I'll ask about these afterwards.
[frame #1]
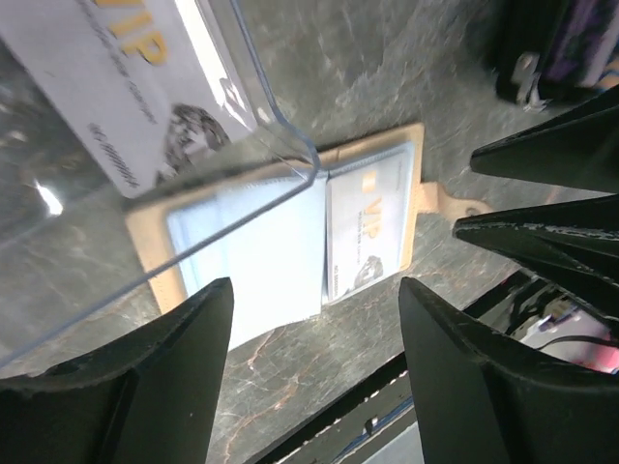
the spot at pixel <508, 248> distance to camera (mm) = 188
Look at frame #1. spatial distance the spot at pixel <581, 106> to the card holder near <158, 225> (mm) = 188
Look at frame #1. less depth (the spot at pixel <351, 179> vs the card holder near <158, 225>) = card holder near <158, 225>
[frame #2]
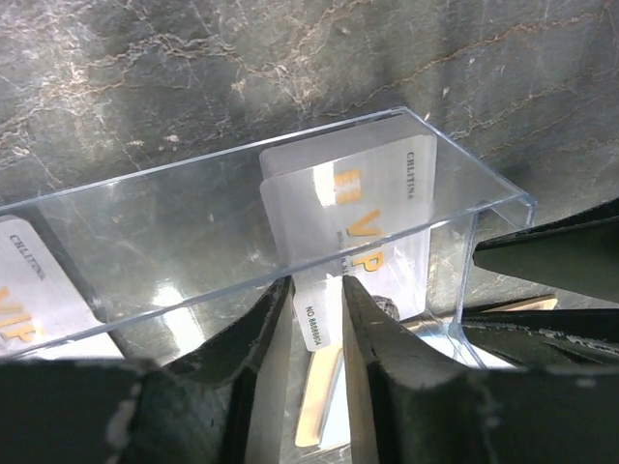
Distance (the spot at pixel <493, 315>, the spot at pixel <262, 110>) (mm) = 113
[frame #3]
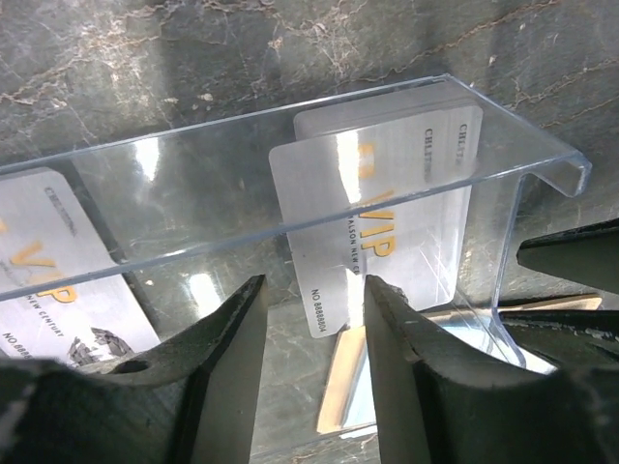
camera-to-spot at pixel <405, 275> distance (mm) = 162
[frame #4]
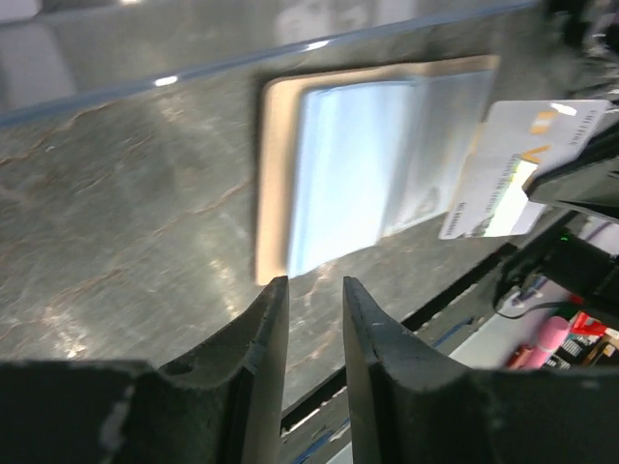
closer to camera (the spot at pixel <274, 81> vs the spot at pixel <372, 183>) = spot at pixel <274, 81>
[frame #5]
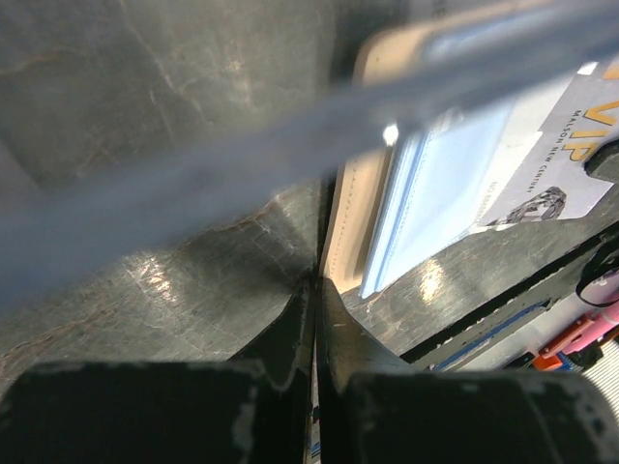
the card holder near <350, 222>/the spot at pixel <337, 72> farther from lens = card holder near <350, 222>
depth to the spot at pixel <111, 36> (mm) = 65
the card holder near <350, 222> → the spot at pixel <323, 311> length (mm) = 29
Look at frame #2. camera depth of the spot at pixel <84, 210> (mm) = 135
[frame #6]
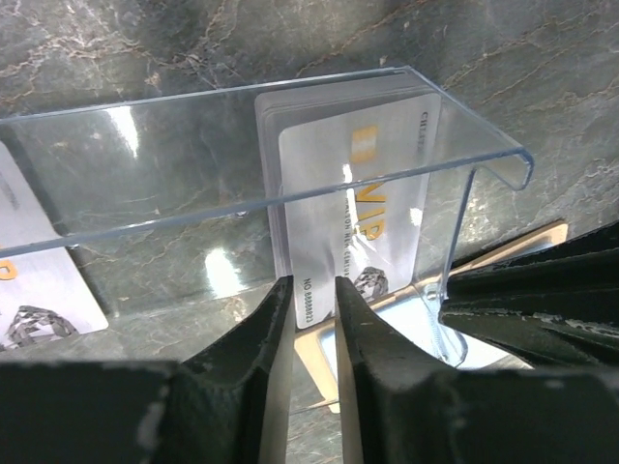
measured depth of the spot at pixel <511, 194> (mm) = 195
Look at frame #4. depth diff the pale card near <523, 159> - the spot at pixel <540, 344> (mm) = -595
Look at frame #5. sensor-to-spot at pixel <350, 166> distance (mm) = 105
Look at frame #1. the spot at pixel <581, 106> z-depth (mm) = 173
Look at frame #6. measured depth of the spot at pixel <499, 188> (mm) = 191
